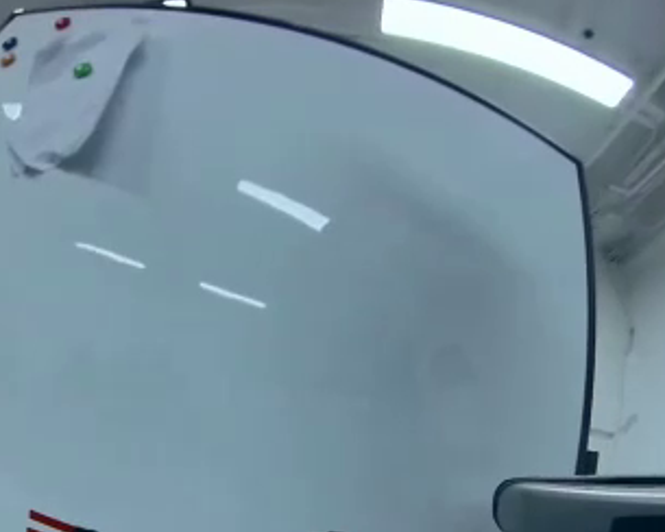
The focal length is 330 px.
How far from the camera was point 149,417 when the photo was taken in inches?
10.93

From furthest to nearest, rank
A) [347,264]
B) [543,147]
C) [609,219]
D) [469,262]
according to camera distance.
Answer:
[609,219]
[543,147]
[469,262]
[347,264]

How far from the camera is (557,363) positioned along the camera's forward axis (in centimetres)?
42.7

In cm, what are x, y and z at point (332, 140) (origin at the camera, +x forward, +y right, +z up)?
(47.2, 0.1, 17.5)

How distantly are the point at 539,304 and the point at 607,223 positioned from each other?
268.3cm

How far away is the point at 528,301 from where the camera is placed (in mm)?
453

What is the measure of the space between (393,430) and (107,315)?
341mm

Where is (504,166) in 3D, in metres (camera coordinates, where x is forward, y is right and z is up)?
(0.552, 0.288, 0.181)

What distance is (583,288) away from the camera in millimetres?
501

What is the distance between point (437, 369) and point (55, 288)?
0.454m

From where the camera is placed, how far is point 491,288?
442 millimetres

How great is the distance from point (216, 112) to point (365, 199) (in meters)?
0.235

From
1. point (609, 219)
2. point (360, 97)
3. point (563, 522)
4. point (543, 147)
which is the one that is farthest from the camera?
point (609, 219)

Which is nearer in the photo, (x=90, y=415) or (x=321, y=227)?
(x=90, y=415)

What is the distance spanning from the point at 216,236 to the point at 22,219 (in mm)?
254

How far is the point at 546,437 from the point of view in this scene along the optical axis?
376 millimetres

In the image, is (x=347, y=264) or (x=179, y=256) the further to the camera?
(x=347, y=264)

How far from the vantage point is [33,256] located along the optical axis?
1.036 feet

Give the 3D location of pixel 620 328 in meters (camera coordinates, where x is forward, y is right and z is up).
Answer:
(2.316, 2.453, -0.352)

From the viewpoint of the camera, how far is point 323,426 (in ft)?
1.034

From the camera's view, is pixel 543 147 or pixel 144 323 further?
pixel 543 147

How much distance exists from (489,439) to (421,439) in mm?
100

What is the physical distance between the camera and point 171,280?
0.342 metres
